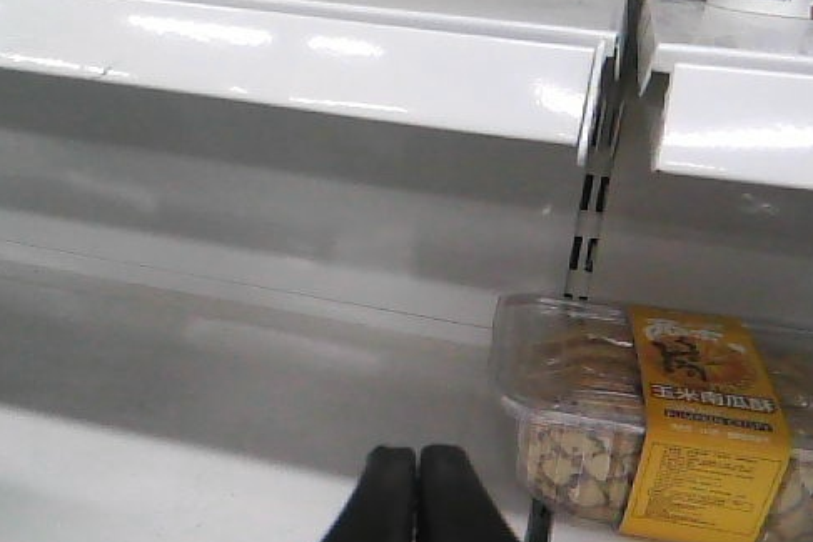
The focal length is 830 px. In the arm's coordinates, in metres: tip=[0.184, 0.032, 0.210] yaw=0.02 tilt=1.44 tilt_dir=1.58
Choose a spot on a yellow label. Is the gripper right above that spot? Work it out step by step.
Yellow label: pixel (718, 442)
Spot straight below the gripper: below the picture
Error right in the picture ≈ 0.171 m
Error up in the picture ≈ 0.253 m
Picture right, in the arm's axes = (cos(yaw), sin(yaw)) = (cos(0.02), sin(0.02)) = (1.000, 0.020)
Picture up, in the arm's axes = (-sin(yaw), cos(yaw)) = (-0.020, 1.000)
Move = error right × picture right + error up × picture up = 0.171 × (1.000, 0.020) + 0.253 × (-0.020, 1.000) = (0.166, 0.256) m
Target = tip + move = (0.184, 0.032) + (0.166, 0.256) = (0.350, 0.288) m
Length of the move = √(0.166² + 0.256²) = 0.305 m
Lined up (within 0.02 m)? 0.305 ≥ 0.02, so no
